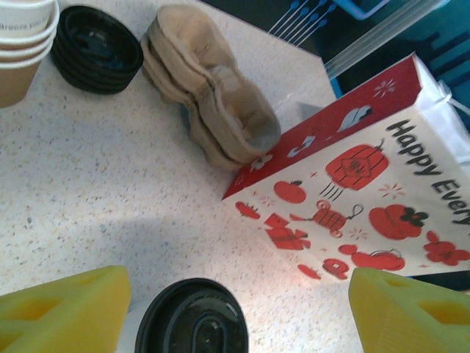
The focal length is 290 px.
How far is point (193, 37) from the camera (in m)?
0.391
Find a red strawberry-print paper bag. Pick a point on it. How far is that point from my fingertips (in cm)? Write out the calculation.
Where the fingertips would meet: pixel (238, 281), depth ≈ 9.3 cm
Red strawberry-print paper bag: pixel (363, 187), depth ≈ 29.2 cm
Forward = object depth - fingertip depth = 29.2 - 9.3 = 19.9 cm
Right of the fingertips ≈ 13.0 cm
Down from the fingertips ≈ -2.3 cm
Distance = √(forward² + right² + down²) = √(19.9² + 13.0² + (-2.3)²) = 23.9 cm
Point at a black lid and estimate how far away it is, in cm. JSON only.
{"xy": [194, 316], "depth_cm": 19.7}
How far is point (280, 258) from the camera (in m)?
0.439
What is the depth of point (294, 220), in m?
0.368
